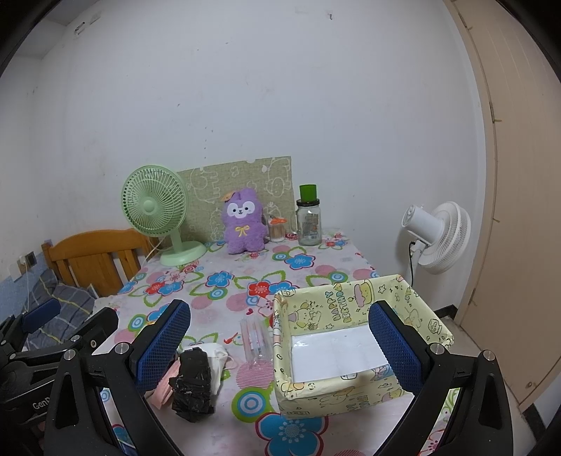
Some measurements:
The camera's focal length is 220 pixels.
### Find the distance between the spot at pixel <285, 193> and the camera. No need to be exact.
77 centimeters.

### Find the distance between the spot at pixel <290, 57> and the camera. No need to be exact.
58 centimeters.

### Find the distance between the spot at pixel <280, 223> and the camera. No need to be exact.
70 centimeters.

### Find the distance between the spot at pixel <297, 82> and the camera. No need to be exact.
62 centimeters.

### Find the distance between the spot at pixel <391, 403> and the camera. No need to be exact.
19 centimeters.

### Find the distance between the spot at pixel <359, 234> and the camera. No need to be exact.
83 centimeters.

